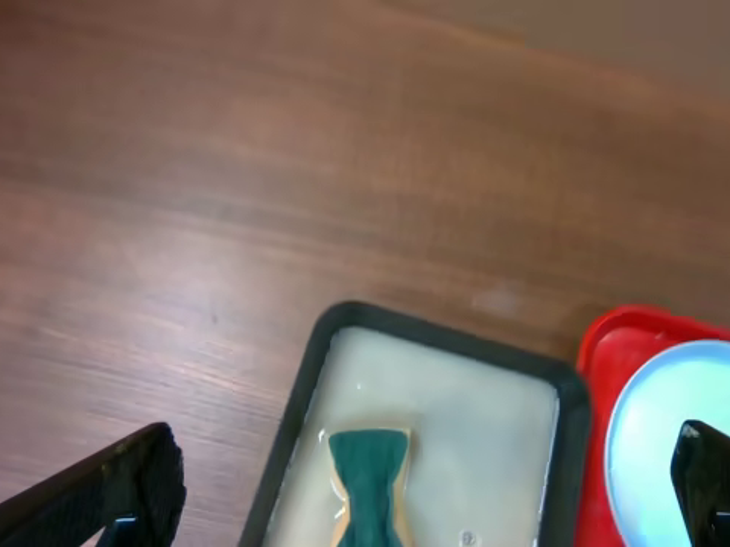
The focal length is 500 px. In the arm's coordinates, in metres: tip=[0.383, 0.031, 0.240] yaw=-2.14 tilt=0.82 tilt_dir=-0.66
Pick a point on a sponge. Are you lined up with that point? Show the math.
Sponge: at (367, 479)
Spot straight below the gripper: (390, 455)
Gap right in the picture ~ -0.014 m
Gap up in the picture ~ -0.014 m
Picture right, in the arm's axes = (cos(yaw), sin(yaw)) = (cos(-2.14), sin(-2.14)) = (-0.539, -0.842)
Picture up, in the arm's axes = (-sin(yaw), cos(yaw)) = (0.842, -0.539)
Move = gap right * picture right + gap up * picture up = -0.014 * (-0.539, -0.842) + (-0.014) * (0.842, -0.539) = (-0.004, 0.019) m
Target = tip + move = (0.383, 0.031) + (-0.004, 0.019) = (0.379, 0.050) m
Distance to move = sqrt((-0.004)**2 + 0.019**2) = 0.019 m
Lined up (within 0.02 m)? 0.019 < 0.02, so yes
